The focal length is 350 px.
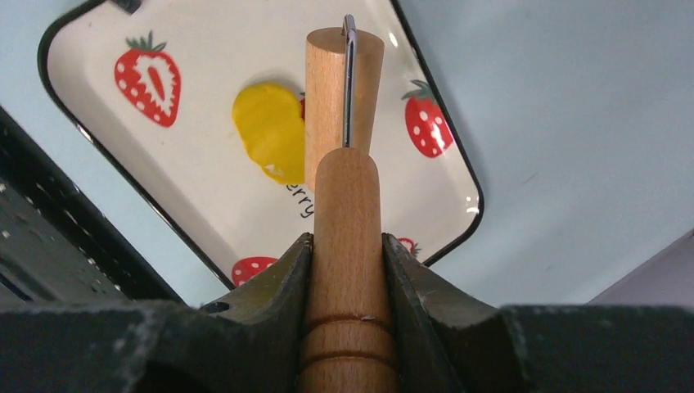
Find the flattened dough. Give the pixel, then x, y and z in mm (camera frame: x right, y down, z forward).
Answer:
(269, 132), at (-69, -57, 303)

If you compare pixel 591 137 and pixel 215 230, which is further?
pixel 591 137

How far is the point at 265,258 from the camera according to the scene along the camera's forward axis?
34.7 cm

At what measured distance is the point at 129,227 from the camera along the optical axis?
1.000ft

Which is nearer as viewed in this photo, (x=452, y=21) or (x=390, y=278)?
(x=390, y=278)

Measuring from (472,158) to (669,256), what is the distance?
1.398 feet

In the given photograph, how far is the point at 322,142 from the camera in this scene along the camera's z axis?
7.68 inches

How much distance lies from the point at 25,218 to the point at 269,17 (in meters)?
0.253

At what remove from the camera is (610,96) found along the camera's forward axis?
16.19 inches

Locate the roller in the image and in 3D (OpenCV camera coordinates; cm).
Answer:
(344,98), at (-0.3, -4.7, 16.8)

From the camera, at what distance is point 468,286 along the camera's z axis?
43.6 centimetres

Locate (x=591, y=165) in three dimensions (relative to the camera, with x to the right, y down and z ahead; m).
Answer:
(0.302, -0.040, 0.435)

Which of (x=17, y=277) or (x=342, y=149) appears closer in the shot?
(x=342, y=149)

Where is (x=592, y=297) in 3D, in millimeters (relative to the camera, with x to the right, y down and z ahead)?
(360, 147, 516)

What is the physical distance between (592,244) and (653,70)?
0.747ft

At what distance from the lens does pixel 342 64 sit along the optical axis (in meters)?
0.165

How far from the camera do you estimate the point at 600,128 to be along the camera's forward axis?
0.422 m

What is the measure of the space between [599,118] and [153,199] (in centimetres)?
48.9

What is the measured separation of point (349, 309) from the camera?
100mm
